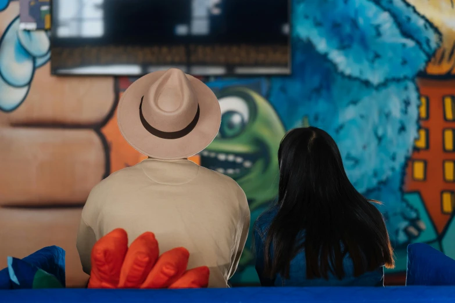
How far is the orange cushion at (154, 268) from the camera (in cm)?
351.3
